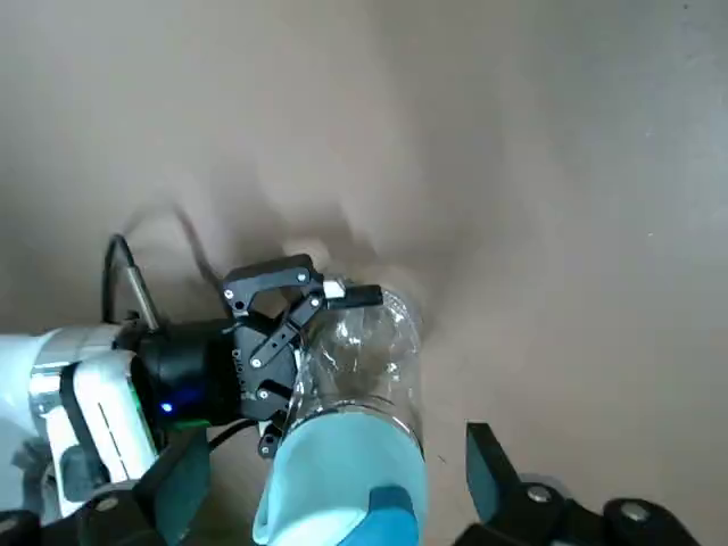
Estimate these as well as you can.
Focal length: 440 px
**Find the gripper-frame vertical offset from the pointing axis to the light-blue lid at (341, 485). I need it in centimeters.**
1.6 down

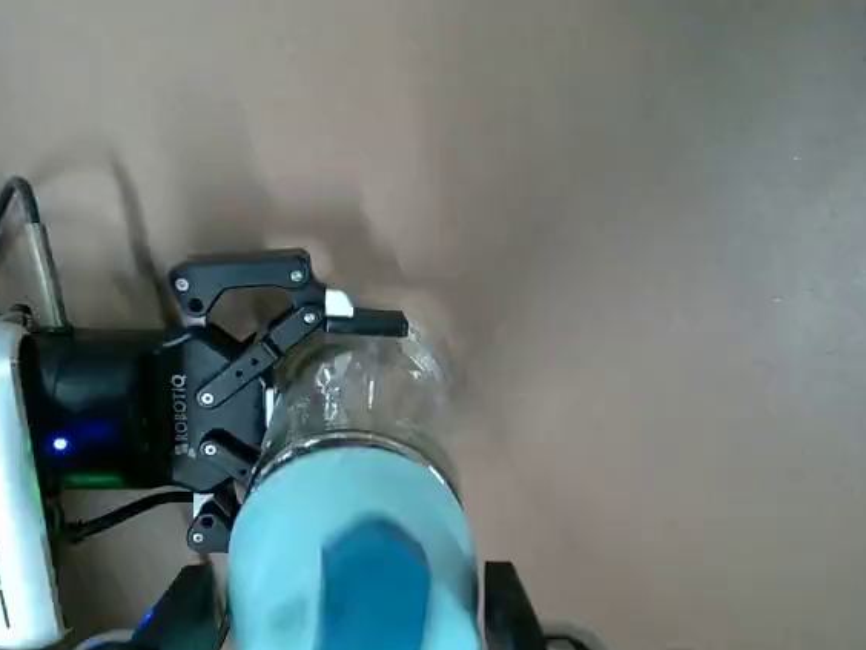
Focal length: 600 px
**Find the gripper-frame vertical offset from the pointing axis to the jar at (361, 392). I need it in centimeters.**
4.3 up

